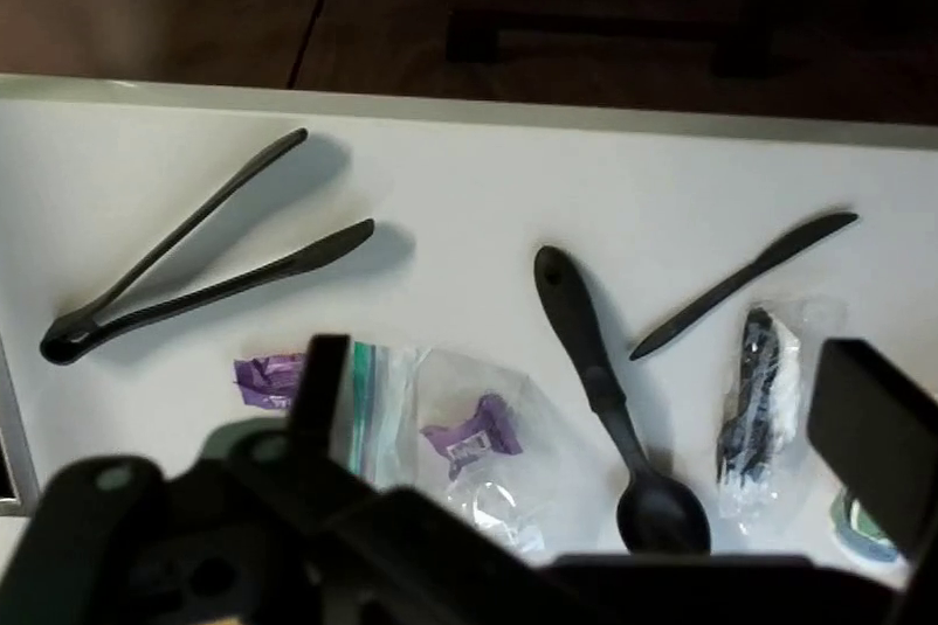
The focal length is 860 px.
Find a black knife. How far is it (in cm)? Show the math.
Pixel: (828, 223)
Edge pixels: (637, 346), (843, 211)
Span in pixels = sqrt((843 - 637)**2 + (346 - 211)**2) = 246 px
Physical span ~ 14.6 cm
Distance = focal length * physical span / span in pixels = 860 * 14.6 / 246 = 51.0 cm
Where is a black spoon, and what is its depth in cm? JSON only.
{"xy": [662, 519], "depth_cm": 62.5}
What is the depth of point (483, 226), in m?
0.516
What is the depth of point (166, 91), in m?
0.483
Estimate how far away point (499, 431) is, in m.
0.592
